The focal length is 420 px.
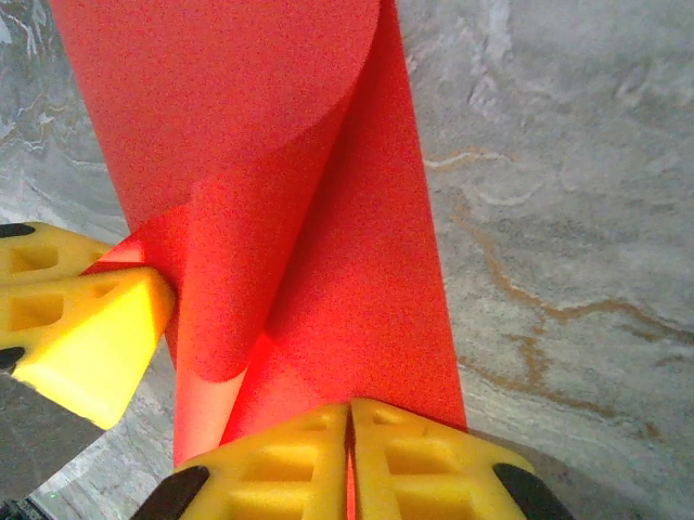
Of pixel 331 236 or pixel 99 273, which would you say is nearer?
pixel 331 236

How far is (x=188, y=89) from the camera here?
0.094 m

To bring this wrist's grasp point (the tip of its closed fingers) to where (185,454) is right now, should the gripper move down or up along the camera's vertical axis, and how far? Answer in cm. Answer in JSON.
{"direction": "down", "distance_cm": 2.4}

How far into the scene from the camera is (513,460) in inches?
2.56

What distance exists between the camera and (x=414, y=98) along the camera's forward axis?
2.58 inches

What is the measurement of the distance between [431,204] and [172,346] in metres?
0.100

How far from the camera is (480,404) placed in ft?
0.245

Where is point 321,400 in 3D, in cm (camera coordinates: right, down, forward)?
(-0.6, 3.2, 9.8)

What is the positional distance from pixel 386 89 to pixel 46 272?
0.309 ft

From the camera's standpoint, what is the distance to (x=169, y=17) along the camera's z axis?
0.091 meters

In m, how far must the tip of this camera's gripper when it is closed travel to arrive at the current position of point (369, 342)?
0.021

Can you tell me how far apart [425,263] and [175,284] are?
0.248 ft

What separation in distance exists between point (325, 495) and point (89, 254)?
0.304 ft

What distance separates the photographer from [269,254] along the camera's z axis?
8.1 cm

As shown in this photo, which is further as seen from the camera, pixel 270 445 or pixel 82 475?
pixel 82 475

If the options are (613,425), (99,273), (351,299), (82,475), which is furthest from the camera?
(82,475)

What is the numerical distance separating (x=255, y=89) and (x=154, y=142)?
4.0cm

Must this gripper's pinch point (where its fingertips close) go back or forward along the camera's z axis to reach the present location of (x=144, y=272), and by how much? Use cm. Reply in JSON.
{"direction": "forward", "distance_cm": 1.8}

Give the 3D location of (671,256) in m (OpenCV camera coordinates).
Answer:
(0.040, -0.001, 0.052)

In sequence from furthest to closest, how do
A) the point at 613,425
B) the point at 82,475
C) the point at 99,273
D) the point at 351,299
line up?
the point at 82,475, the point at 99,273, the point at 351,299, the point at 613,425

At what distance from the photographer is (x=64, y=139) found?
0.137 meters

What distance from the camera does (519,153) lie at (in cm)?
5.9

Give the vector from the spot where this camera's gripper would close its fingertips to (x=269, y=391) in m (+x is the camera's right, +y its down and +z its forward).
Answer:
(-0.021, -0.002, 0.016)

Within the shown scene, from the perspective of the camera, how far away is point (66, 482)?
27.3 centimetres

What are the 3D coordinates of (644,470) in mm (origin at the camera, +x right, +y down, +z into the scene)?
(43, 31, 62)

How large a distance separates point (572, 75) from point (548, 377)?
44 millimetres

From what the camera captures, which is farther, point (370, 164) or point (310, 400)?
point (310, 400)
